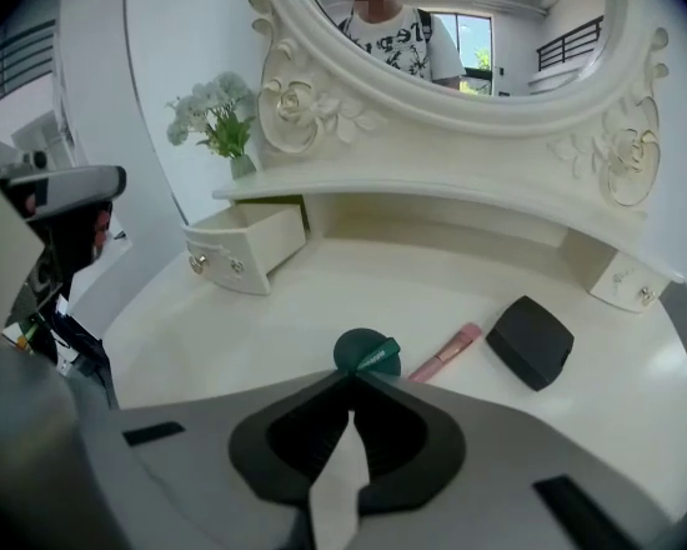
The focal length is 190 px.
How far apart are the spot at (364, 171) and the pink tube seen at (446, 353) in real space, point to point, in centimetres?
About 20.7cm, straight-line.

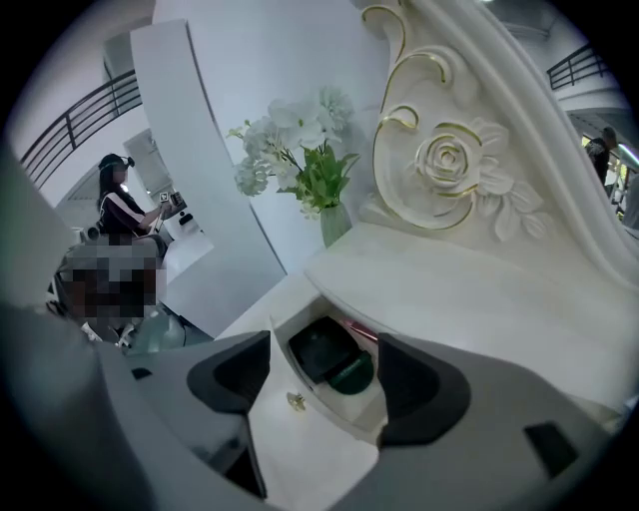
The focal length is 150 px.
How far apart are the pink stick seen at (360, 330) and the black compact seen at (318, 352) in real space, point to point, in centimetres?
About 6.6cm, straight-line.

